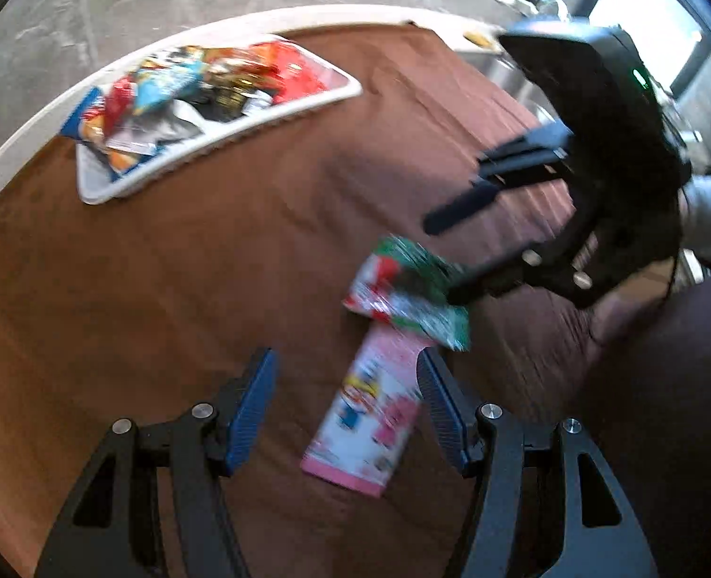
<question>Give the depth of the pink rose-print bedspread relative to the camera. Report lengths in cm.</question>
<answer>There isn't a pink rose-print bedspread in this view.</answer>
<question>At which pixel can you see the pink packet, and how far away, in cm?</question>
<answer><368, 410>, 16.0cm</answer>
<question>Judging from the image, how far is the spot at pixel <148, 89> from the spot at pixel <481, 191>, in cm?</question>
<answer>I'd say 25.6cm.</answer>
